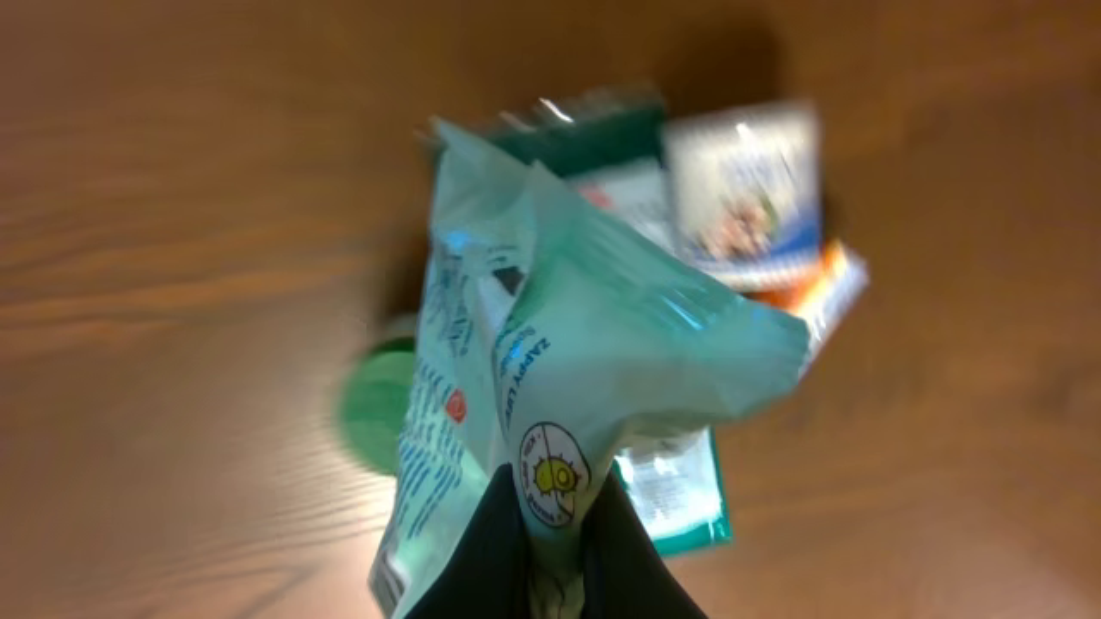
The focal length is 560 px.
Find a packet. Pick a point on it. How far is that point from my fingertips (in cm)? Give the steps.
Where the fingertips would meet: at (544, 512), depth ≈ 9.5 cm
Packet: at (740, 152), depth ≈ 29.1 cm
Forward = object depth − fingertip depth = 29.1 − 9.5 = 19.6 cm
Right of the fingertips ≈ 10.2 cm
Down from the fingertips ≈ -11.6 cm
Straight-line distance = √(forward² + right² + down²) = √(19.6² + 10.2² + (-11.6)²) = 25.0 cm
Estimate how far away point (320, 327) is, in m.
0.33
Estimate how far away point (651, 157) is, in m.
0.32
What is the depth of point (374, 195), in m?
0.32
